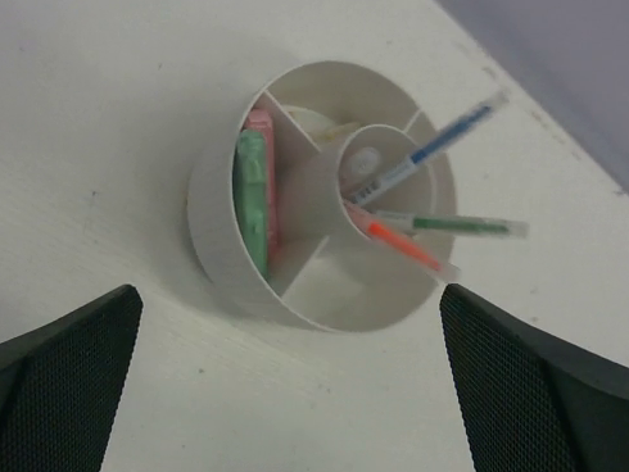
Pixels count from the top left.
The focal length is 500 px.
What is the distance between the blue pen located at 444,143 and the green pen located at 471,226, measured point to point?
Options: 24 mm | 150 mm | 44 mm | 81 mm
44 mm

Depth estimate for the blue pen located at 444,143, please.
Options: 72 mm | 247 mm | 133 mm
247 mm

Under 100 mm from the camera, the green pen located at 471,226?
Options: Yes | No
No

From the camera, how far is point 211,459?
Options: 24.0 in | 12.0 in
12.0 in

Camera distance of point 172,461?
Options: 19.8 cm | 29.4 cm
29.4 cm

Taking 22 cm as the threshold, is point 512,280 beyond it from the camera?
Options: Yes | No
Yes

